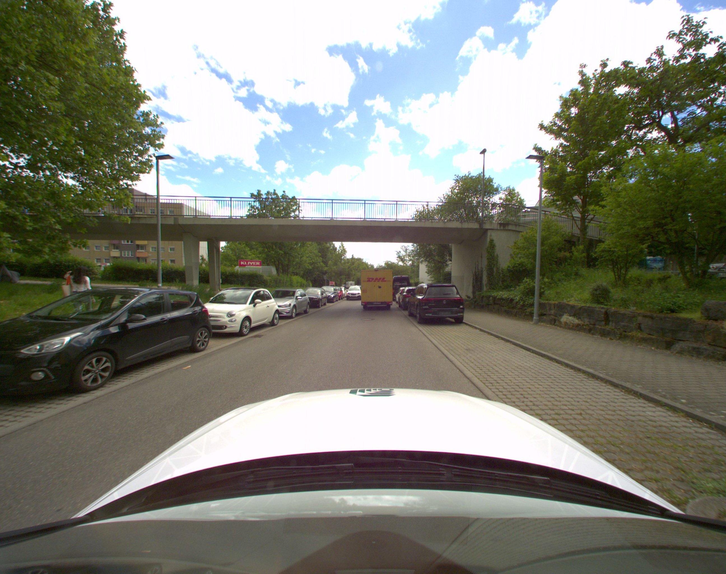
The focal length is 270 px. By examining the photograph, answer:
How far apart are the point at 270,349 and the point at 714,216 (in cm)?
1144

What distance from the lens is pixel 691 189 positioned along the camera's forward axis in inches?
274

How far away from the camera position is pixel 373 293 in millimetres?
17728

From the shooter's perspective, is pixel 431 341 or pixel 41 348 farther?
pixel 431 341

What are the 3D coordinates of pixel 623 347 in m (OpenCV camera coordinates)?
(5.63, 1.36, 5.98)

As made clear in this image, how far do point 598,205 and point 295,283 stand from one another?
3358cm

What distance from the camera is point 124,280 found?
2206cm

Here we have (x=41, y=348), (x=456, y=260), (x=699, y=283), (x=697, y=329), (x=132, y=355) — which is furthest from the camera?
(x=456, y=260)

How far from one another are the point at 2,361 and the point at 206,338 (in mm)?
3206

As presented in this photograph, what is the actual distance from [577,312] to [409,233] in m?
10.7

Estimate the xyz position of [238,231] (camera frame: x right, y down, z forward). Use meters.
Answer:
(-7.89, -3.23, 16.56)

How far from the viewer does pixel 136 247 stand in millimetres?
57809

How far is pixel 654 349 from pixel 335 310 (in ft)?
50.1

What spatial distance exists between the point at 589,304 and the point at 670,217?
2.92 meters

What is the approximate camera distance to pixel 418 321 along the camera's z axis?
440 inches

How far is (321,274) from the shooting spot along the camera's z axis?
60818 mm

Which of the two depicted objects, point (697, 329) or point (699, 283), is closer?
point (697, 329)

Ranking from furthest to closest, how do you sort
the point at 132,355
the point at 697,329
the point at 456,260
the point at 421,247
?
the point at 421,247, the point at 456,260, the point at 697,329, the point at 132,355

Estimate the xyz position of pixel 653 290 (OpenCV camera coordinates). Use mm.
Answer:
(8009, 130, 7633)

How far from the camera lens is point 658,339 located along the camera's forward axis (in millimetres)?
5984

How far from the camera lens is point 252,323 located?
9.07 metres

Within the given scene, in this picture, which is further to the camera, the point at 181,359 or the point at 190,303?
the point at 190,303

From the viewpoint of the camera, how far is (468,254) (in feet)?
65.6
